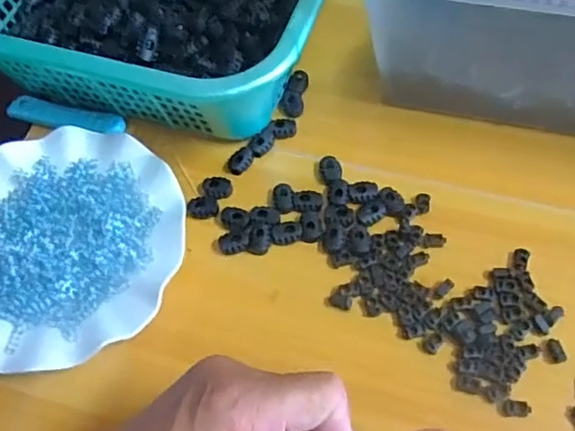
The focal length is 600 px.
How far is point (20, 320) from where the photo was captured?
41.0 centimetres

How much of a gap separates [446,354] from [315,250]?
11.4 centimetres

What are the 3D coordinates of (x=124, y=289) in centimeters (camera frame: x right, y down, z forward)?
(-11.1, 5.0, 41.6)

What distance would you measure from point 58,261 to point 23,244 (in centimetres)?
3.0

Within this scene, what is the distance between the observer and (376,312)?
0.403 meters

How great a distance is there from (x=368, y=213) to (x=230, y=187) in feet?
0.346

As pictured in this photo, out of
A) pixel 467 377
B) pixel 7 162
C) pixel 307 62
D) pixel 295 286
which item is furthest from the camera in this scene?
pixel 307 62

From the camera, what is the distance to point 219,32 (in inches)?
17.87

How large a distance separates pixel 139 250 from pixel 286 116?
6.24 inches

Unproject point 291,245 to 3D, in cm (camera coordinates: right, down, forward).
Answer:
(0.3, 2.1, 43.2)

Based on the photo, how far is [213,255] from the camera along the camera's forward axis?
43.8 centimetres

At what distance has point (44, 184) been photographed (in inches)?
17.65

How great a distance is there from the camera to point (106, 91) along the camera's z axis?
0.455m

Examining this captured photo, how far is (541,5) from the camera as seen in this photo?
13.22 inches

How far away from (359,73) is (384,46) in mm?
87

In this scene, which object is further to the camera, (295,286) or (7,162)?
(7,162)

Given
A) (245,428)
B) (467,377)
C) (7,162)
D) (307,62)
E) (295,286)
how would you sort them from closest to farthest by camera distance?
(245,428), (467,377), (295,286), (7,162), (307,62)

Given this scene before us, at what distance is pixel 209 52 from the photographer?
1.472 feet

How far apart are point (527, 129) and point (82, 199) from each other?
13.73 inches

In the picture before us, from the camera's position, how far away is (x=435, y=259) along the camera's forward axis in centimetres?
41.4

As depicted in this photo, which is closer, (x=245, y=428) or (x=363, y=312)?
(x=245, y=428)

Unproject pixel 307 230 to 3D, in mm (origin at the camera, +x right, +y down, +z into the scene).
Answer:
(15, 11, 433)

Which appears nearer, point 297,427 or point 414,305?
point 297,427
